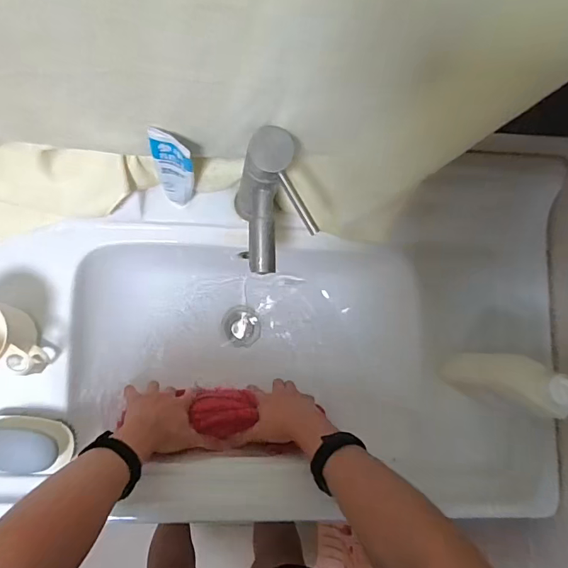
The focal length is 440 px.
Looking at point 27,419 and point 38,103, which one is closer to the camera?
point 38,103

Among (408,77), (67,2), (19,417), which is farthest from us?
(19,417)

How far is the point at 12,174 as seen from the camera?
0.52 metres

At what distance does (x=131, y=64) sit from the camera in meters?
0.34

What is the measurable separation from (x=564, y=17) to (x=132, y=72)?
0.28 meters

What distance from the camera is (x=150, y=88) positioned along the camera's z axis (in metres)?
0.37

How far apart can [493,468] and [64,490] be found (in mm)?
554

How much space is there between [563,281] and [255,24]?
1.751 ft

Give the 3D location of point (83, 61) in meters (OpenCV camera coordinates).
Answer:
(-0.148, -0.163, 0.327)

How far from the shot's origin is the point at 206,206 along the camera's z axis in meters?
0.61

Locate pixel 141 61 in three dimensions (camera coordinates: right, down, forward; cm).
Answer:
(-10.7, -16.5, 33.5)

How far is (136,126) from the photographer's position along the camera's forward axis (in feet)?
1.41

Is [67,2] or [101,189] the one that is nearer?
[67,2]

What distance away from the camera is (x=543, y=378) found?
0.47 metres

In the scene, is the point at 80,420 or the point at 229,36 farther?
the point at 80,420

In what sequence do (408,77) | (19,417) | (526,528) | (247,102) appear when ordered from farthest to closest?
(526,528)
(19,417)
(247,102)
(408,77)

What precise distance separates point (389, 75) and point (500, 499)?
568 mm

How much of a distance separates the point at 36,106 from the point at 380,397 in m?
0.56

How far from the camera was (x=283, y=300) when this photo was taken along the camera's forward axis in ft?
2.38

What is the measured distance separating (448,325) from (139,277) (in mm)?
461

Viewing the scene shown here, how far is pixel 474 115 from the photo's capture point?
34.6 cm

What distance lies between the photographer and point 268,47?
320 mm

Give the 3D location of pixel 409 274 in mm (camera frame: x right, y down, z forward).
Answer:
(180, -12, 659)
